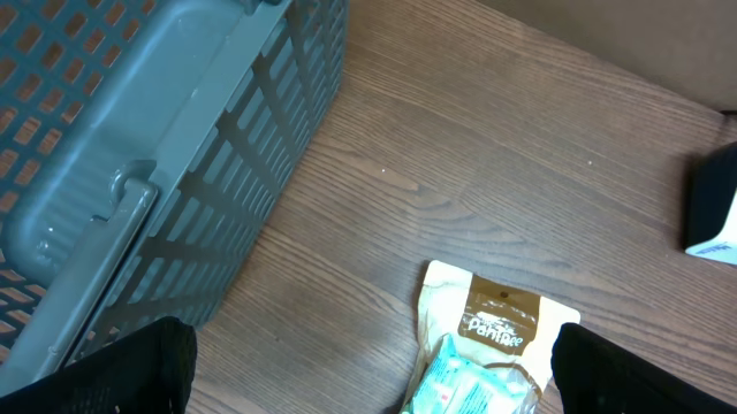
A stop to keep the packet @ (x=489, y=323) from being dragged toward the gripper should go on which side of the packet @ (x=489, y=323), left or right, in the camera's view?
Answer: Left.
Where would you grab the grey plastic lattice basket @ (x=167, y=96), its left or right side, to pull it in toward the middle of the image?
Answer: Right.
